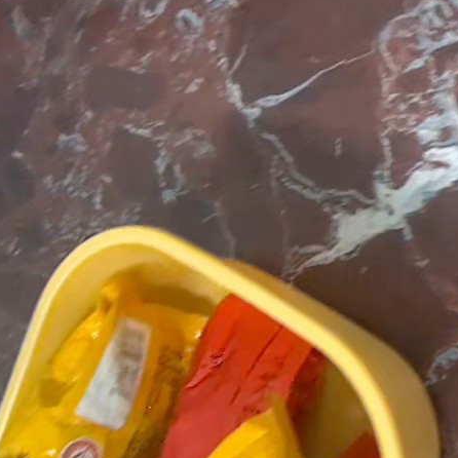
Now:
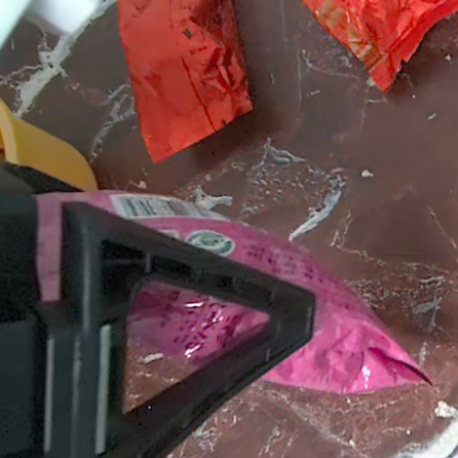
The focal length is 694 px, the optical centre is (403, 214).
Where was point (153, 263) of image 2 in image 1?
moved
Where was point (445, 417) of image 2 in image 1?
out of view
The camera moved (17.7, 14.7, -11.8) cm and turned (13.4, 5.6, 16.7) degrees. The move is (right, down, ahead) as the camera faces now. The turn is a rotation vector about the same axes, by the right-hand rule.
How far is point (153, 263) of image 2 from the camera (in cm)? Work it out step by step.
In image 1: it moved, so can't triangulate
Depth ≈ 16.7 cm
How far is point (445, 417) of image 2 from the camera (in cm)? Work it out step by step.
In image 1: out of view, so can't triangulate
Depth ≈ 27.9 cm
